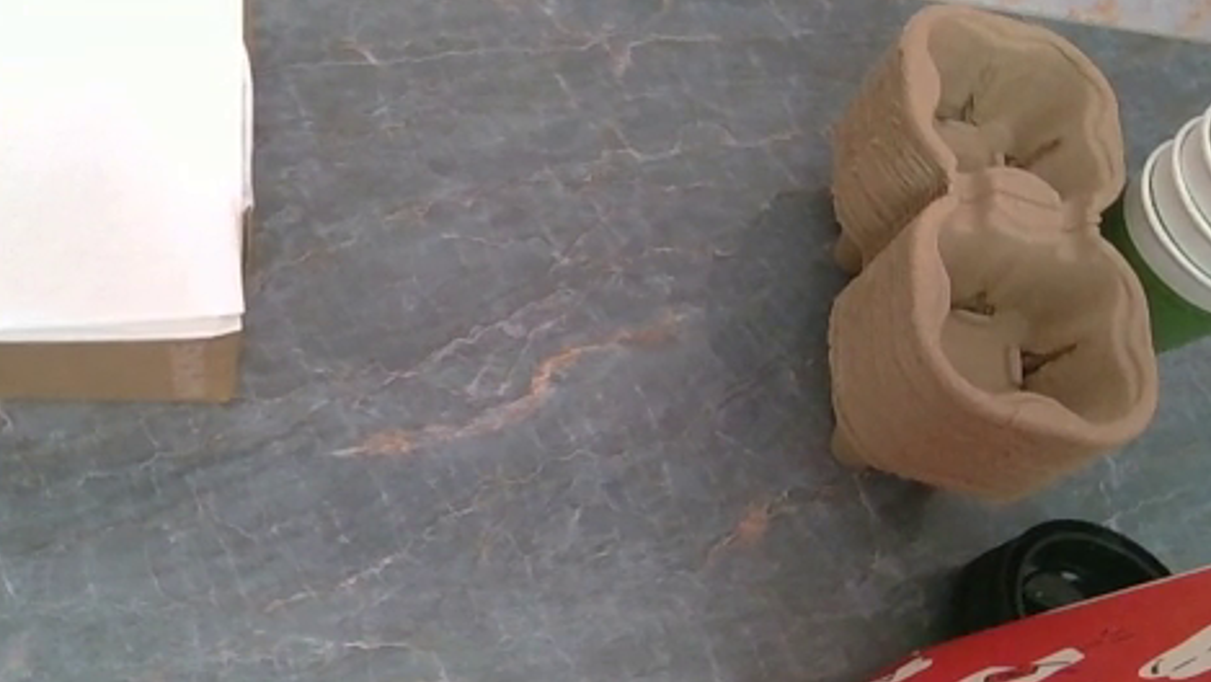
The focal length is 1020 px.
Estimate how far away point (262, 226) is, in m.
0.458
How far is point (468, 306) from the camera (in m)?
0.465
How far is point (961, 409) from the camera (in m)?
0.377
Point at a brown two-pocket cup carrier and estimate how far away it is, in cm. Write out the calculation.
Location: (977, 259)
Edges: (837, 253), (1119, 253)
Span in the image = 1119 - 837 = 282 px
Actual span ~ 12.3 cm
Distance = focal length * actual span / span in the image = 1020 * 12.3 / 282 = 44.5 cm
